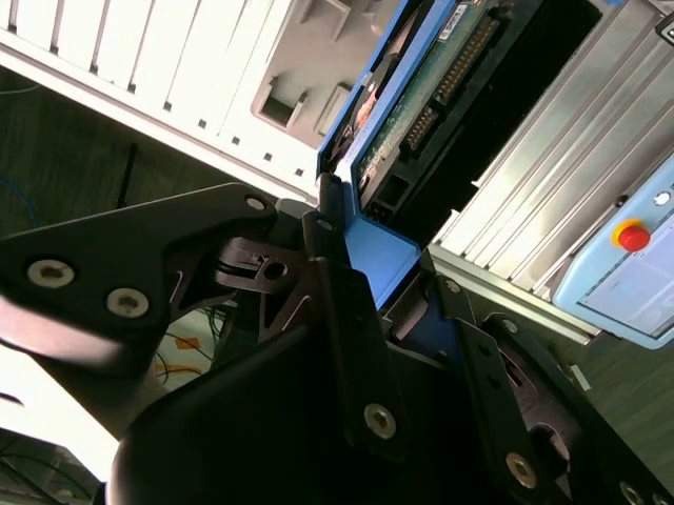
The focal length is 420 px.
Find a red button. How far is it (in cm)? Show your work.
Position in the image: (633, 237)
Endpoints: (624, 228), (643, 247)
Apparent size = √((643 − 624)² + (247 − 228)²) = 27 px
True size ≈ 3.0 cm
Distance from the camera = focal length × true size / apparent size = 420 × 3.0 / 27 = 46.7 cm
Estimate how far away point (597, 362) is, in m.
1.792
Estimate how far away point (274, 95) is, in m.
0.435
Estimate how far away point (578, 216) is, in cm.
51.5
